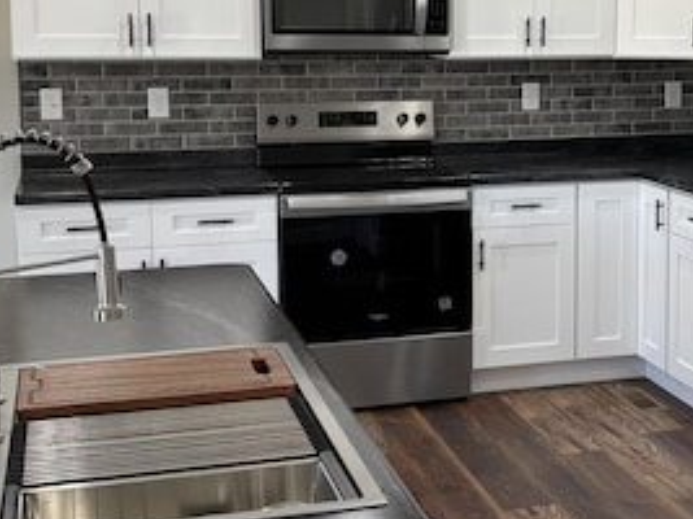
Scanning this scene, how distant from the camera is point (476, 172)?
4663 millimetres

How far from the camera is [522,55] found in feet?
16.1

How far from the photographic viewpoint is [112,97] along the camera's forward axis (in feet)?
16.1

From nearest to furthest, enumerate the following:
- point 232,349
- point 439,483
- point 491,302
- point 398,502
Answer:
point 398,502 → point 232,349 → point 439,483 → point 491,302

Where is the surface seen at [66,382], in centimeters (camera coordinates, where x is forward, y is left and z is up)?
(225, 48, -21)

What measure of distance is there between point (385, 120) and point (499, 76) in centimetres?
56

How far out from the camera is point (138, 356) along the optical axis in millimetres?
2416

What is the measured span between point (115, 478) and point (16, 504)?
0.47 feet

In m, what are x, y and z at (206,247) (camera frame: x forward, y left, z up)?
(4.49, 0.49, 0.05)

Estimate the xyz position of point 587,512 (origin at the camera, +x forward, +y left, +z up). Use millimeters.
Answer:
(3736, -734, -767)

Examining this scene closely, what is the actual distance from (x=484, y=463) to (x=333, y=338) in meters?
0.79

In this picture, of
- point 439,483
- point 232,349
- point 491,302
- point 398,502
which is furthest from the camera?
point 491,302

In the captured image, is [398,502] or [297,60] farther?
[297,60]

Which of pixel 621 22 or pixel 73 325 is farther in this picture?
pixel 621 22

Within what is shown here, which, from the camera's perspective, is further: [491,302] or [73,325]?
[491,302]

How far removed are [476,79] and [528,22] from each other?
1.36 feet

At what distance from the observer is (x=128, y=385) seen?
2.23 m

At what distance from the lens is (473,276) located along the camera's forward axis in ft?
15.5

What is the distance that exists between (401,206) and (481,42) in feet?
2.66

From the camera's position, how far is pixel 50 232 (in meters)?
4.41

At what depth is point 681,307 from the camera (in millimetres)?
4504

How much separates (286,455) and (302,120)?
3.24m

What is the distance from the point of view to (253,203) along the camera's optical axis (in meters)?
4.50
